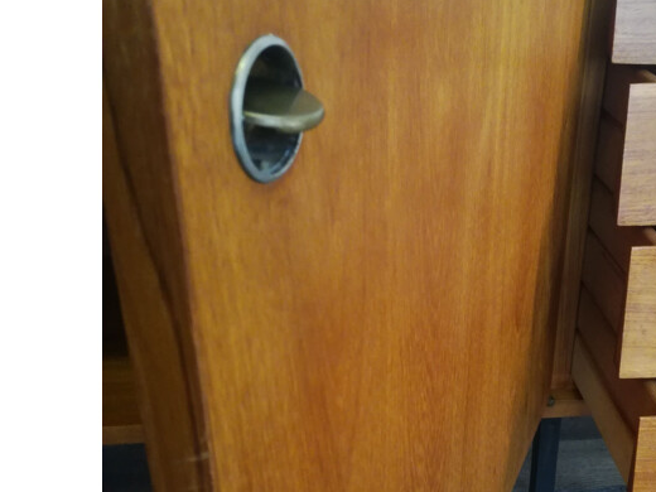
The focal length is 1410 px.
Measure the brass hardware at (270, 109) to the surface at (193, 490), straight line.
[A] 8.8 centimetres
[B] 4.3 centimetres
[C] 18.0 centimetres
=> C
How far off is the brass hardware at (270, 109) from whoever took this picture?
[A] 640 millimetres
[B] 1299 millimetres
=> A
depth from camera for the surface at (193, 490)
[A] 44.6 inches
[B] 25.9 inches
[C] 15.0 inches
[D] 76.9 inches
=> B
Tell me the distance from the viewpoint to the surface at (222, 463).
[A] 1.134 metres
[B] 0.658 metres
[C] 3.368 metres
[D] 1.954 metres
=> B
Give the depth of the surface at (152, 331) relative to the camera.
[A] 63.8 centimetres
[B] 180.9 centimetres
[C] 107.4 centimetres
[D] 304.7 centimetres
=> A
